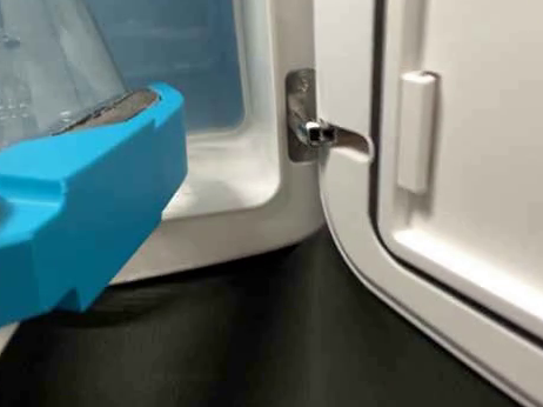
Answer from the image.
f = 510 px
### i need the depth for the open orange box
no open orange box in this image

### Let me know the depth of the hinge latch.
0.172 m

